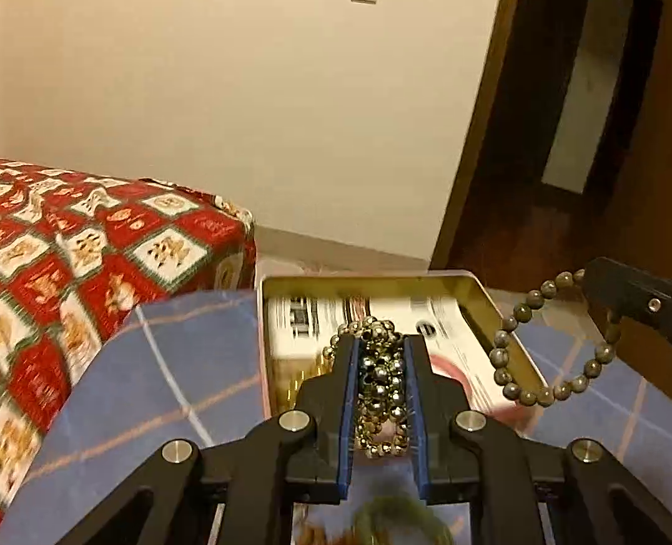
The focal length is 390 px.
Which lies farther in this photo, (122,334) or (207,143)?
(207,143)

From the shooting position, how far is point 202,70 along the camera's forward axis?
3.933 ft

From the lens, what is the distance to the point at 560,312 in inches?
57.47

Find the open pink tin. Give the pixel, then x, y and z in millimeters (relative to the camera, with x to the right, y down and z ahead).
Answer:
(483, 300), at (134, 27, 333)

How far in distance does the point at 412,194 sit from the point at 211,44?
3.048 feet

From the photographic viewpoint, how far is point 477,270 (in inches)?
65.82

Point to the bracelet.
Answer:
(528, 397)

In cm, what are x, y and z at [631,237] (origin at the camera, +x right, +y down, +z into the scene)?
(121.2, -12.5, 123.8)

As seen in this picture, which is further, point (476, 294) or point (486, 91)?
point (486, 91)

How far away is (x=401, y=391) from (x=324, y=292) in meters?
0.224

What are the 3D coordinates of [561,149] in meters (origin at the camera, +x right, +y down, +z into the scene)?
(1.805, -0.978, 2.595)

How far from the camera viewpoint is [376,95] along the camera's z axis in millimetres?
1185

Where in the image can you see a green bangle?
(411,519)

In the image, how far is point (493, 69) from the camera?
42.25 inches

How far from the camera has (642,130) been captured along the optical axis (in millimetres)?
1179

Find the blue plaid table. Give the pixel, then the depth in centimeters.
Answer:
[155,378], 25.7 centimeters

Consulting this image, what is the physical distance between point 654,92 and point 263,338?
1789 millimetres

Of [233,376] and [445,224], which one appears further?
[445,224]

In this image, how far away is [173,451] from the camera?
0.072 m

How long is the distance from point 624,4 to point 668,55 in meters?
1.726

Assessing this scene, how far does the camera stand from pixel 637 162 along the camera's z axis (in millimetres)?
1219
